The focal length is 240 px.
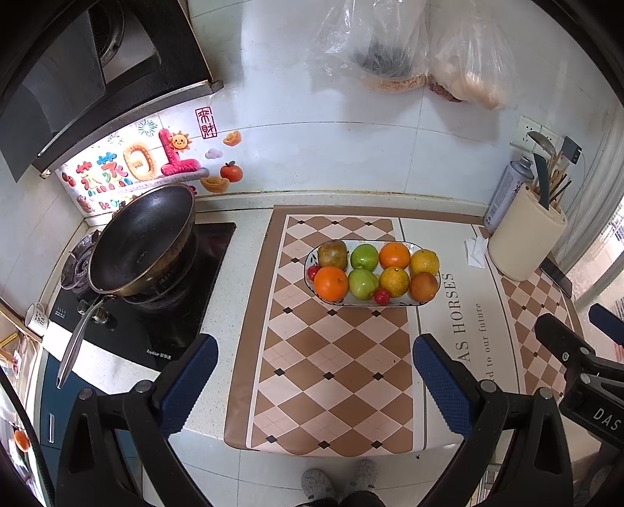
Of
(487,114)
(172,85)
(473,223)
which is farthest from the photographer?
(473,223)

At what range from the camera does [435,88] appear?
32.1cm

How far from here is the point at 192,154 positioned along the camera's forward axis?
0.503 meters

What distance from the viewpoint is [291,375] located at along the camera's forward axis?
0.372m

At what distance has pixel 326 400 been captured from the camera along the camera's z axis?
343 mm

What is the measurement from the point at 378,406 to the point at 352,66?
523 mm

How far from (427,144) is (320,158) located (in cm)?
25.5

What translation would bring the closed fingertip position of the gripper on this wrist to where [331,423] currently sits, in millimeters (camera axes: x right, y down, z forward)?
(28, 216, 188)

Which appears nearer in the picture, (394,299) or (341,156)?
(394,299)

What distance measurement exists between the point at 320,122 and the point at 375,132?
0.121 metres

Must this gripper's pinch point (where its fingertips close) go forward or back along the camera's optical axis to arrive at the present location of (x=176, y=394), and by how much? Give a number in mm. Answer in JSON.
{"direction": "back", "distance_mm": 65}

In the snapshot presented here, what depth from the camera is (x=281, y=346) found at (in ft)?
1.326

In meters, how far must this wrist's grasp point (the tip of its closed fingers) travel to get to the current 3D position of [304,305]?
0.325

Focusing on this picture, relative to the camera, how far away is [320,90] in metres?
0.381

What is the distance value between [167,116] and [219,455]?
1341 millimetres

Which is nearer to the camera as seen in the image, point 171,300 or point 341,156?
point 171,300

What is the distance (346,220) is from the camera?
23.04 inches

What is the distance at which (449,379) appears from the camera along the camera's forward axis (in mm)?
72

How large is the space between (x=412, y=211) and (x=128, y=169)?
84.3 centimetres

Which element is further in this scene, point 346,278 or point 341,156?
point 341,156

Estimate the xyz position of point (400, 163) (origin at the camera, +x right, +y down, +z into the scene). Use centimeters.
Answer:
(20.6, -24.1, 50.7)

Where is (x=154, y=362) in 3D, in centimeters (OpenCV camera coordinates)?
(-32.2, 19.6, 37.6)

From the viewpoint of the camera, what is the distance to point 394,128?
0.435 m

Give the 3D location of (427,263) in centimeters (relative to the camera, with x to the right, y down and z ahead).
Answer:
(21.3, -0.3, 41.4)

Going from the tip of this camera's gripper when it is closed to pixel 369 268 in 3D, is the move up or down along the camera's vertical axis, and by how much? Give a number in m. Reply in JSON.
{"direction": "up", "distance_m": 0.028}

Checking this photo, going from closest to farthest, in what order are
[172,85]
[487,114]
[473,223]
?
[172,85], [487,114], [473,223]

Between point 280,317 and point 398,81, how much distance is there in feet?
1.616
